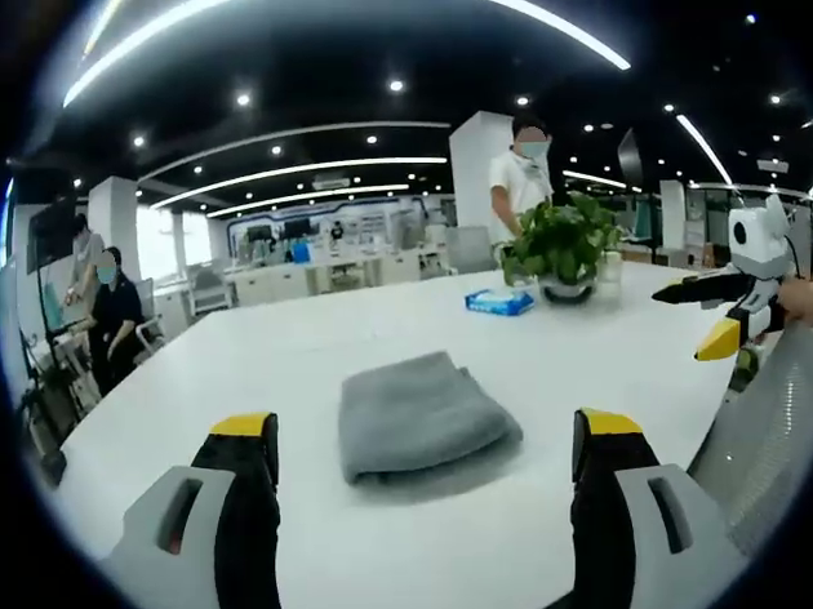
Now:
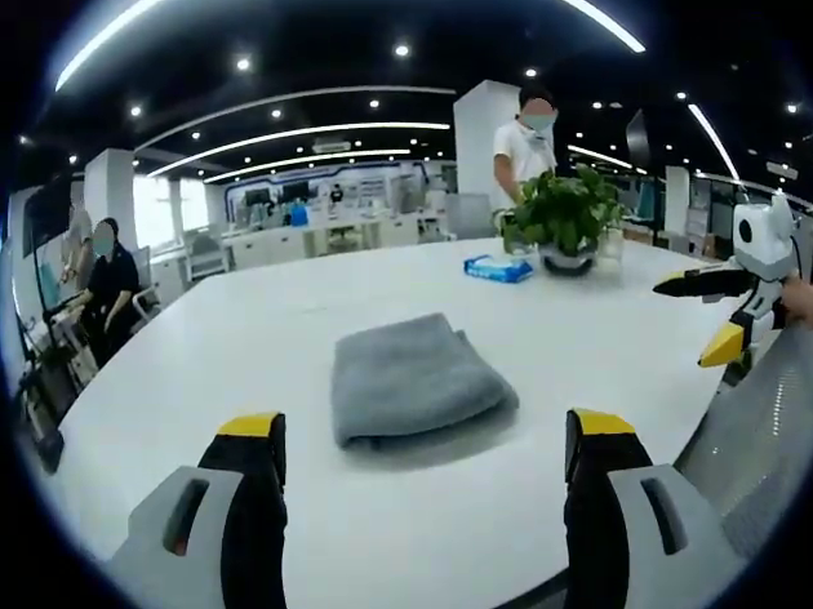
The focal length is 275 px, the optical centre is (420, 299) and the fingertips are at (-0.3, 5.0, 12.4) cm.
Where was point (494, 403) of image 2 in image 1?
[498, 437]
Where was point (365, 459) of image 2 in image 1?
[374, 494]
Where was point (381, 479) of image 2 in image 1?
[390, 512]
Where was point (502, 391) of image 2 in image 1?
[505, 425]
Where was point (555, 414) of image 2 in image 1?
[558, 447]
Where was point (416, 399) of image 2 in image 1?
[422, 435]
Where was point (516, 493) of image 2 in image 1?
[522, 521]
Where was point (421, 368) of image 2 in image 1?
[426, 404]
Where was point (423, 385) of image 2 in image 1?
[429, 420]
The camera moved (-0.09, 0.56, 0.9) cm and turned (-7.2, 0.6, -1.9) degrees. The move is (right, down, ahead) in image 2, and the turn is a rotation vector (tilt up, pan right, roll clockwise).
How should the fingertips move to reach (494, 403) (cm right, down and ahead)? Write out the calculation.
Match in image 1: (498, 437)
Lens distortion: too large to triangulate
Depth ≈ 23.5 cm
Right of the camera ≈ 6.9 cm
Down from the camera ≈ 9.6 cm
From the fingertips = (right, down, depth) − fingertips = (6.9, 9.6, 23.5) − (-0.3, 5.0, 12.4) = (7.2, 4.6, 11.1) cm
If I closed now, would that point be between the fingertips? no
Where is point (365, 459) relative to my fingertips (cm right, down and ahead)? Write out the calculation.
Match in image 1: (374, 494)
Lens distortion: too large to triangulate
Depth ≈ 21.5 cm
Right of the camera ≈ -5.0 cm
Down from the camera ≈ 14.5 cm
From the fingertips = (right, down, depth) − fingertips = (-5.0, 14.5, 21.5) − (-0.3, 5.0, 12.4) = (-4.7, 9.5, 9.1) cm
If I closed now, would that point be between the fingertips? no
